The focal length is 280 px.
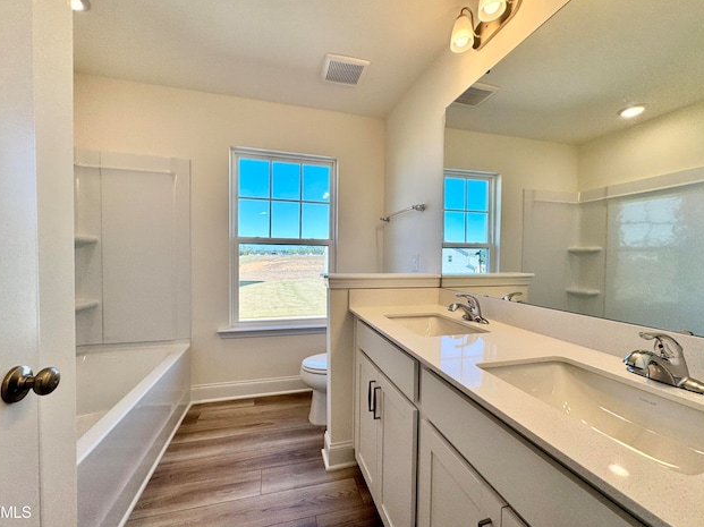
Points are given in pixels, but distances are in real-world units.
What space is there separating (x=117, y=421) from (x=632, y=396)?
1.79m

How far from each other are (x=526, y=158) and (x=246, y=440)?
7.11ft

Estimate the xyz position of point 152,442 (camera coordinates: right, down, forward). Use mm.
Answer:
(-1071, 963, 1515)

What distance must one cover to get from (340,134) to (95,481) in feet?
8.37

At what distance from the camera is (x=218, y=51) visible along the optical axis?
1.76 m

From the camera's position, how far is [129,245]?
208 cm

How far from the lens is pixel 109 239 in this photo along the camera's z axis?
2041 millimetres

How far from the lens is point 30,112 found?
601 millimetres

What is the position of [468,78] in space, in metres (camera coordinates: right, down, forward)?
(0.63, -1.00, 1.54)

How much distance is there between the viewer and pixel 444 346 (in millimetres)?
924

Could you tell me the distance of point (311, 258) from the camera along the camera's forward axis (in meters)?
2.50

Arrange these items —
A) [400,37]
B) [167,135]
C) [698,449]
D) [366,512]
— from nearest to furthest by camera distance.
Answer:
1. [698,449]
2. [366,512]
3. [400,37]
4. [167,135]

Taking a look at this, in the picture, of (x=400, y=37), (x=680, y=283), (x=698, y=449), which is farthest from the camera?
(x=400, y=37)

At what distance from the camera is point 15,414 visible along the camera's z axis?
545mm

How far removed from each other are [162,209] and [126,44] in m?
1.00

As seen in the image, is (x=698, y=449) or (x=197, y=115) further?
(x=197, y=115)

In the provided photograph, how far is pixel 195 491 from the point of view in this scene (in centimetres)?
136

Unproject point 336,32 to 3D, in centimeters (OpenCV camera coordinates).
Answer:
(-9, -131, 161)

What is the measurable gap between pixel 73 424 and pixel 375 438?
101 cm

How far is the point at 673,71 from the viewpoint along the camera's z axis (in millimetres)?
774

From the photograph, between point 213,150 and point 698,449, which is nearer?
point 698,449

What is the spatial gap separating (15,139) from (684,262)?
61.1 inches
